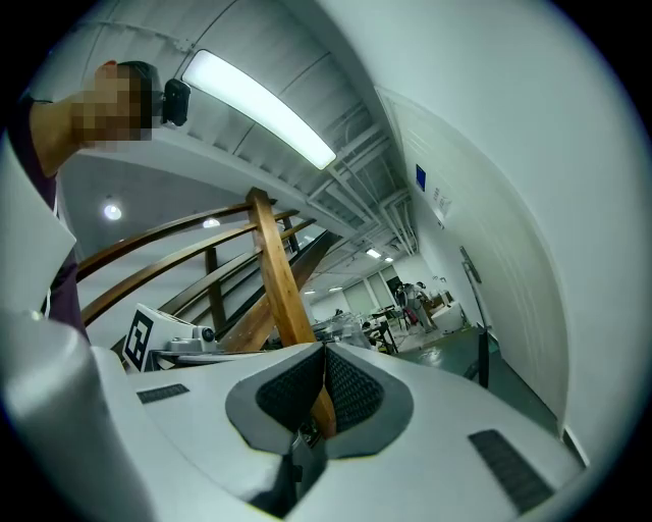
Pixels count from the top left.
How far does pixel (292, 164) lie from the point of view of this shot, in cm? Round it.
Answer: 146 cm or so.
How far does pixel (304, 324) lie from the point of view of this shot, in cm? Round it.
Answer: 93 cm or so.
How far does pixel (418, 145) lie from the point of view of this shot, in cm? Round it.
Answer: 79 cm or so.
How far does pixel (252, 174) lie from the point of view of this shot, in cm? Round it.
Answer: 118 cm or so.
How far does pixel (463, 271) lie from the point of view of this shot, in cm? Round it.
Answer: 145 cm or so.
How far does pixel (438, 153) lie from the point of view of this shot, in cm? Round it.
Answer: 65 cm or so.
